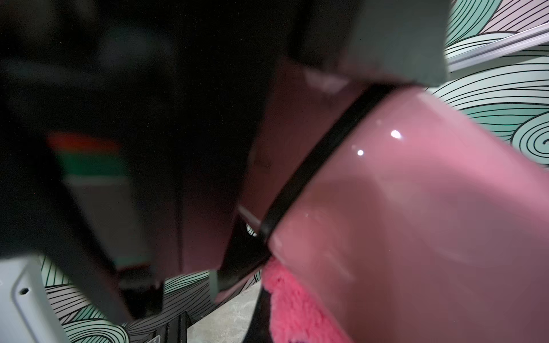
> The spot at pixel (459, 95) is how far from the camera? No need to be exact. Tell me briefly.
19 inches or so.
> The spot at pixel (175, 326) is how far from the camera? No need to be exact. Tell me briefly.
19 inches or so.
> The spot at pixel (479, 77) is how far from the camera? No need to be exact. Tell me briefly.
17 inches or so.
